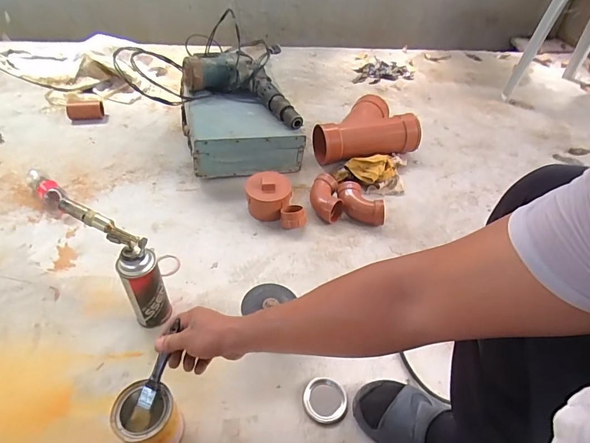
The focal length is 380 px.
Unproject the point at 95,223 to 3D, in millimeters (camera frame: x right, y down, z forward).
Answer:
(-314, 3, 596)

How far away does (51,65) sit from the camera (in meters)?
1.456

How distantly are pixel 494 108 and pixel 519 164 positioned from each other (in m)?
0.247

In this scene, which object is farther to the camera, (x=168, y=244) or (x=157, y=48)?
(x=157, y=48)

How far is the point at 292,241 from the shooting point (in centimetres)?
88.8

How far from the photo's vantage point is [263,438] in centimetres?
59.9

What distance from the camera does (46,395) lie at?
2.026 ft

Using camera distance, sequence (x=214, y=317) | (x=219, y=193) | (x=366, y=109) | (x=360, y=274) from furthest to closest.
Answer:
(x=366, y=109) > (x=219, y=193) > (x=214, y=317) > (x=360, y=274)

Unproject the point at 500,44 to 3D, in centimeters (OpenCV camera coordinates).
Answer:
(88.5, -76.2, 168.1)

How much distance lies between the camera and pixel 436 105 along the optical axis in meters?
1.313

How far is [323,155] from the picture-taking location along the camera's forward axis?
105.5cm

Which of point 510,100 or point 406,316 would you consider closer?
point 406,316

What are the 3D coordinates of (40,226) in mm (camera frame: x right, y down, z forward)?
(-594, 11, 884)

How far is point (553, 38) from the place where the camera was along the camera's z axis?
1.525m

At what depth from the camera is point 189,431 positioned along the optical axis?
1.945 ft

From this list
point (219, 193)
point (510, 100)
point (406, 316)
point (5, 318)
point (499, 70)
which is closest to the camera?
point (406, 316)

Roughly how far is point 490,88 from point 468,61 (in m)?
0.187

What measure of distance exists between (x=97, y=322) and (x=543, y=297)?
723 mm

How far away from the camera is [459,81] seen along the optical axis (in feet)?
4.547

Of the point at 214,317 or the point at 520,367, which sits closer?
the point at 520,367

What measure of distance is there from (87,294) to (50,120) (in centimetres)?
74.5

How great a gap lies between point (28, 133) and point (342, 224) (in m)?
0.977

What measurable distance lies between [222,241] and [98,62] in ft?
2.952
